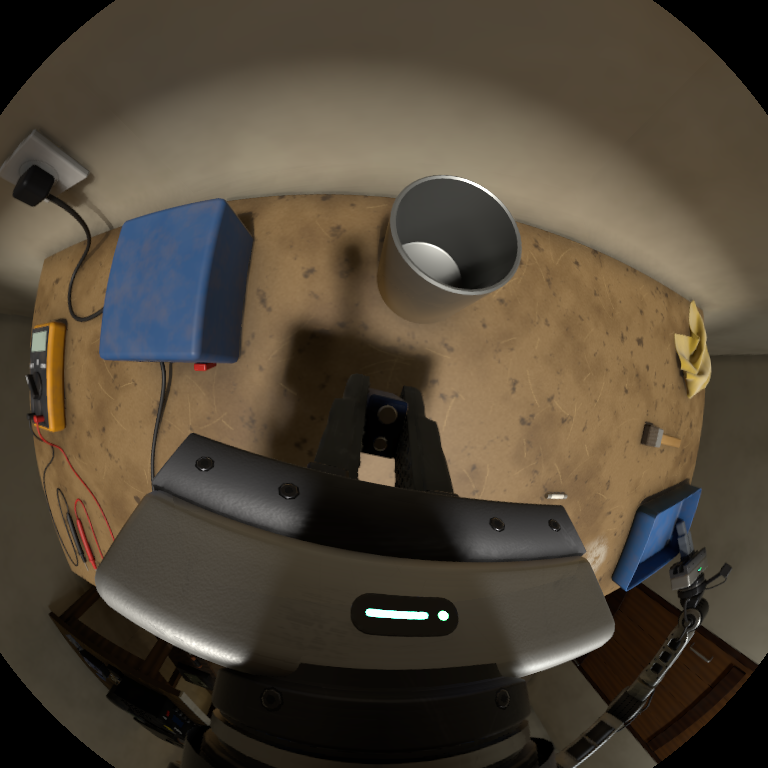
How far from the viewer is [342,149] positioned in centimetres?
16.4

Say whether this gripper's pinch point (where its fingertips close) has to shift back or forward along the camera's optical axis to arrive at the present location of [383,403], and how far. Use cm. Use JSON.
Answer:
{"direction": "back", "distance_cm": 3.4}

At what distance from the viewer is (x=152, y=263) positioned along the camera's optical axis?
0.142 metres

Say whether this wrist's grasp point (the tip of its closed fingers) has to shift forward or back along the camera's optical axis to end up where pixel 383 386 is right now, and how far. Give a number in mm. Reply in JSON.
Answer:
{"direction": "forward", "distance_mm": 85}

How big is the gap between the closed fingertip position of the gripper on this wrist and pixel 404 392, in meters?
0.016

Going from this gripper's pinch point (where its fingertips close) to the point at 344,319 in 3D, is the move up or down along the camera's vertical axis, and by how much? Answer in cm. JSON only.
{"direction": "up", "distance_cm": 6.1}

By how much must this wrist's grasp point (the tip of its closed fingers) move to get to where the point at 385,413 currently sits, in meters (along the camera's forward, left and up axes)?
(-0.037, -0.002, -0.005)

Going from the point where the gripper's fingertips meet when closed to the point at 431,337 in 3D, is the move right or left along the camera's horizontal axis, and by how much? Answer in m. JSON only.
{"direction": "right", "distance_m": 0.042}

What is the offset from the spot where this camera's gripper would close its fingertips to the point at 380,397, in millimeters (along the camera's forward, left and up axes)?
(-34, 0, 1)

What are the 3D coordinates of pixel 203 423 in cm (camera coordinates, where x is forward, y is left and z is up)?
(22.2, 16.7, -3.6)

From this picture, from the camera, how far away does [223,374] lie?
0.223 meters

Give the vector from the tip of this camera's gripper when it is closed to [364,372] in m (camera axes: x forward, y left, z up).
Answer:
(0.083, 0.015, 0.016)

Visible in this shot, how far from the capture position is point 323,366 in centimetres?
23.2

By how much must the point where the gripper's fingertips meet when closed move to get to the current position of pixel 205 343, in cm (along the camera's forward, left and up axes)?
(0.7, 11.7, 3.3)

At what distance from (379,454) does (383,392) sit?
39 millimetres

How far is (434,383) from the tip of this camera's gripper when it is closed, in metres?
0.100

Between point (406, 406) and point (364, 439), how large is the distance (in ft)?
0.075

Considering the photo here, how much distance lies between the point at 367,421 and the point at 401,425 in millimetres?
15

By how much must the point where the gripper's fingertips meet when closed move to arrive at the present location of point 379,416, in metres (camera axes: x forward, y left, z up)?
(-0.037, 0.001, -0.007)

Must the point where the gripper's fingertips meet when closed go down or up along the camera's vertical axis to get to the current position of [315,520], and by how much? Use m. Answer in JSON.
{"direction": "down", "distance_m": 0.021}
